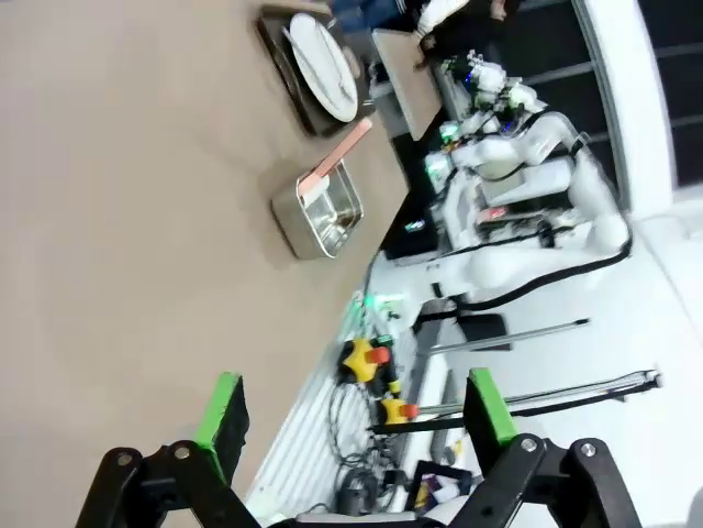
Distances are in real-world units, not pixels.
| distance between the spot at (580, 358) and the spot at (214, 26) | 297.7 centimeters |
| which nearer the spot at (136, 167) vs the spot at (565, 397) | The spot at (136, 167) |
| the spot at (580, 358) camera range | 255.9 centimeters |
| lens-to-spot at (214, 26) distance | 50.9 centimeters |
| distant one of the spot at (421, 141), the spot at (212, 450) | The spot at (421, 141) |
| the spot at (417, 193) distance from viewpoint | 206.6 centimeters |
